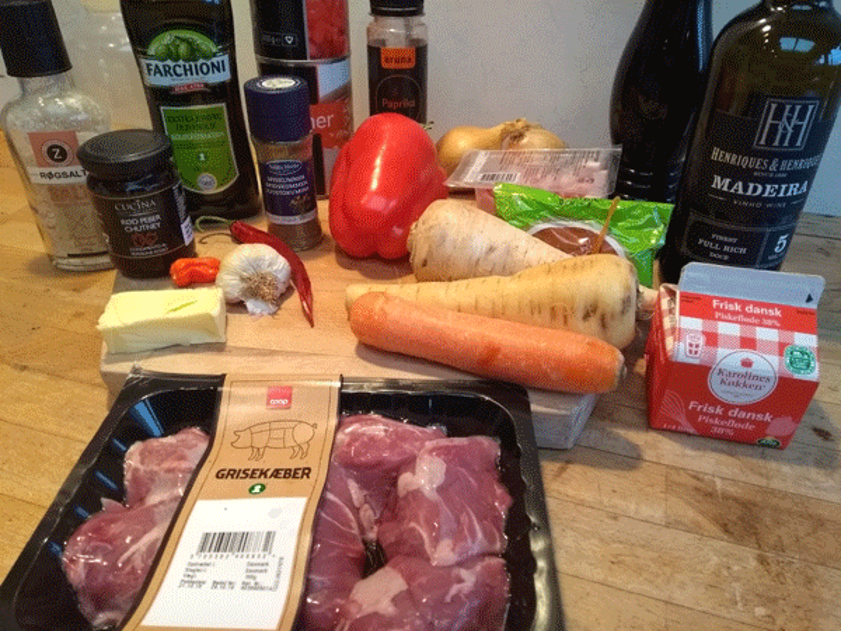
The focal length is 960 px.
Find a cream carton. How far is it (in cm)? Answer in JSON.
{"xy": [733, 354], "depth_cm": 49.1}
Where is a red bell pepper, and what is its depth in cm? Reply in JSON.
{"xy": [383, 185], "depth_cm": 62.9}
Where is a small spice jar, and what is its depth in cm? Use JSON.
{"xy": [285, 157], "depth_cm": 62.8}
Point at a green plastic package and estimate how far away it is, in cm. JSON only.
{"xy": [587, 220], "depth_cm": 61.9}
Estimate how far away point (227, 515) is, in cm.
46.0
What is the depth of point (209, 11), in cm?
61.9
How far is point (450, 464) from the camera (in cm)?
48.1
